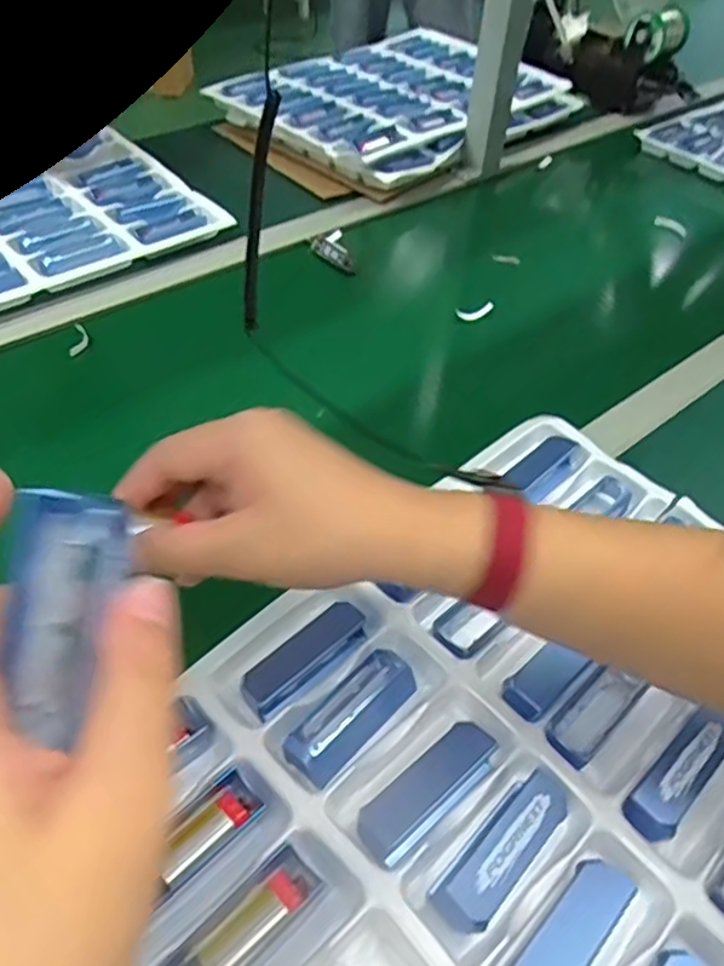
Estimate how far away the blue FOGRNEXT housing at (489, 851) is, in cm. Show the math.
Opposite edges: (558, 785), (448, 924)
Actual span ≈ 8.3 cm
Span in pixels = √((558 − 448)² + (924 − 785)²) = 177 px
Focal length ≈ 710 px
Depth = focal length × actual span ÷ span in pixels = 710 × 8.3 ÷ 177 = 33.3 cm
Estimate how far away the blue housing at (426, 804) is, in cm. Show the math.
Opposite edges: (484, 731), (366, 849)
Actual span ≈ 8.4 cm
Span in pixels = √((484 − 366)² + (849 − 731)²) = 167 px
Depth = focal length × actual span ÷ span in pixels = 710 × 8.4 ÷ 167 = 35.7 cm
